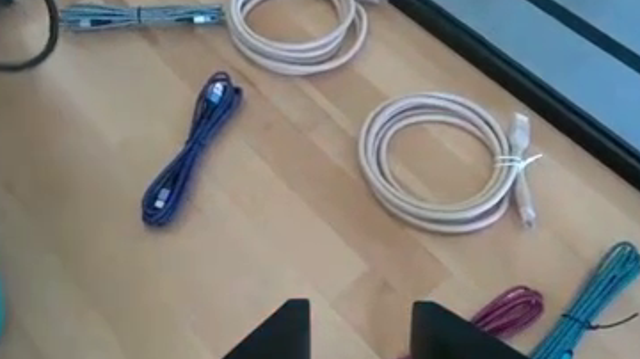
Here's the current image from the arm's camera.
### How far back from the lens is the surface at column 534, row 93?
approx. 22 inches

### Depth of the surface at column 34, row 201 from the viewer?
approx. 19 inches

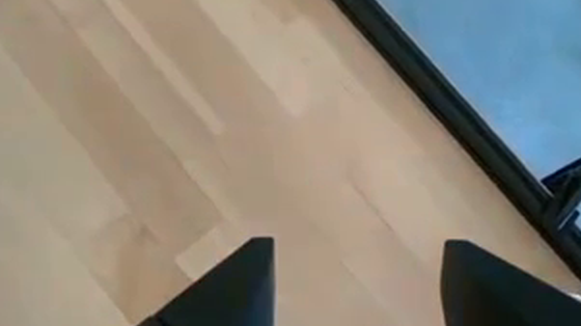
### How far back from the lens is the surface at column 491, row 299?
approx. 3 inches

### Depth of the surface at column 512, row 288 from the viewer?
approx. 3 inches

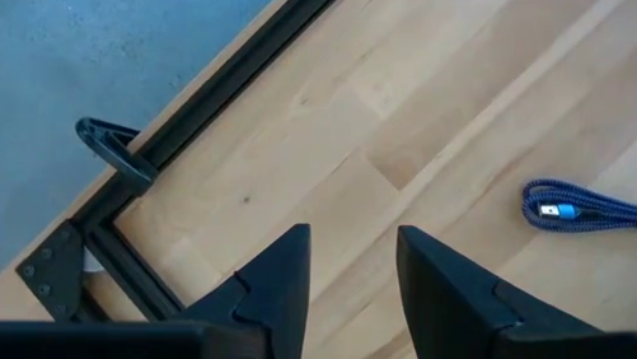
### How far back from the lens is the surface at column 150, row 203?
approx. 13 inches

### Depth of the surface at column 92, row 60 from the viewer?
approx. 48 inches

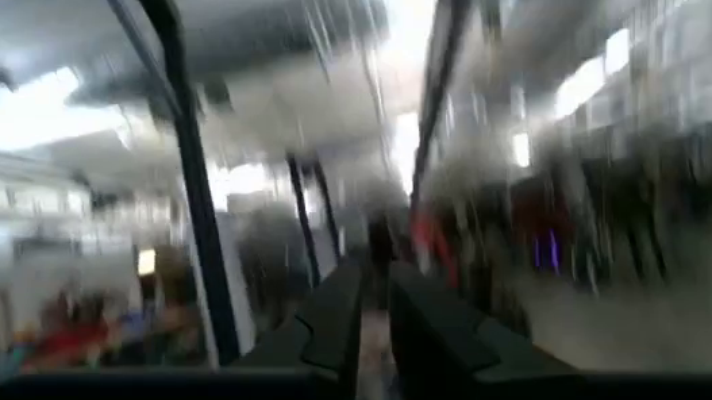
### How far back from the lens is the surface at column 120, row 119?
approx. 85 inches

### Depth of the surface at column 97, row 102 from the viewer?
approx. 78 inches

